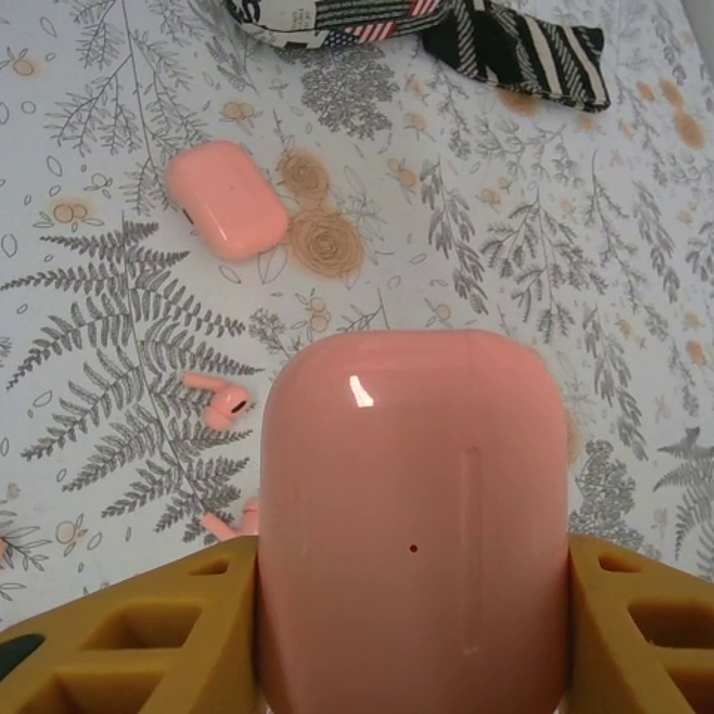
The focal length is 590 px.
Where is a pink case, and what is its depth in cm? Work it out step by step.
Location: (223, 194)
Endpoints: (189, 149), (265, 250)
Apparent size = √((265 - 189)² + (250 - 149)²) = 126 px
Physical size ≈ 6.0 cm
Depth = focal length × physical size / apparent size = 590 × 6.0 / 126 = 28.1 cm
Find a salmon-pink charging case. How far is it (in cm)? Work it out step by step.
Location: (412, 490)
Endpoints: (259, 522), (565, 522)
Apparent size = 565 - 259 = 306 px
Physical size ≈ 4.2 cm
Depth = focal length × physical size / apparent size = 590 × 4.2 / 306 = 8.1 cm
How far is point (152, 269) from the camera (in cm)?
27.5
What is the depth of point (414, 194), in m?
0.363
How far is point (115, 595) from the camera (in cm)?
7.3
